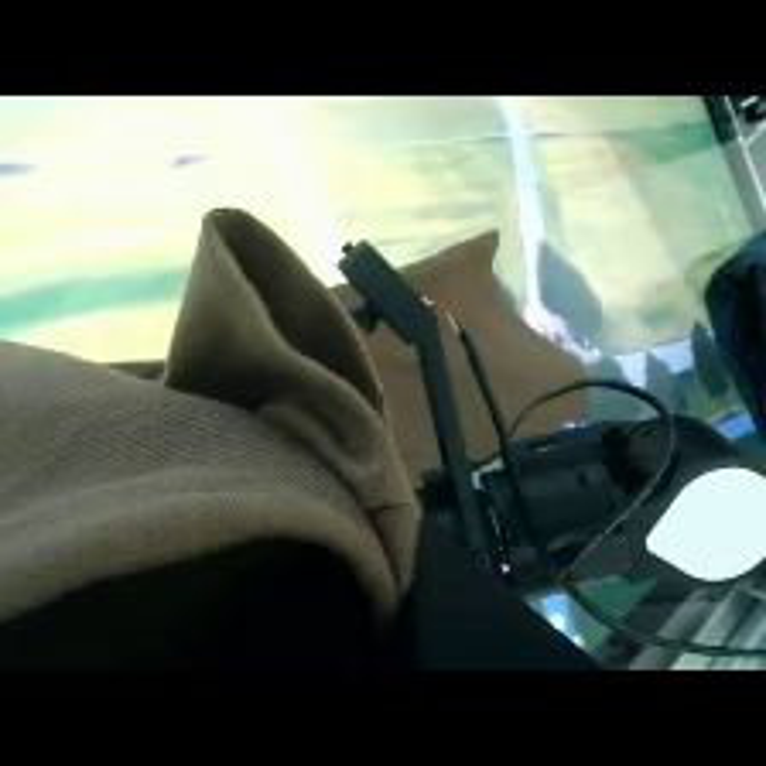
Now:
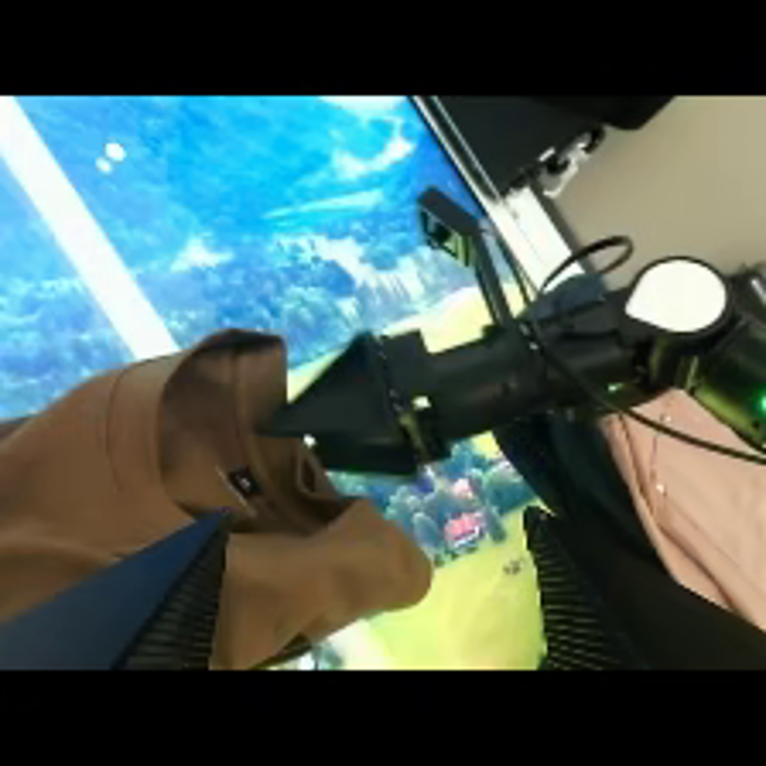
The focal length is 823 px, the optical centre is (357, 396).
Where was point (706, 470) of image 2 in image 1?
out of view
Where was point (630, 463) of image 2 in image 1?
out of view
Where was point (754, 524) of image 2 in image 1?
out of view
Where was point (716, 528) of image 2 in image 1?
out of view
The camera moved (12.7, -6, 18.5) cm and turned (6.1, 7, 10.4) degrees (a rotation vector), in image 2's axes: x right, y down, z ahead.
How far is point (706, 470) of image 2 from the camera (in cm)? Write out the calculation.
In image 1: out of view, so can't triangulate
Estimated depth ≈ 69.3 cm
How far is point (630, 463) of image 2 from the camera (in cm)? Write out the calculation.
In image 1: out of view, so can't triangulate
Estimated depth ≈ 63.3 cm
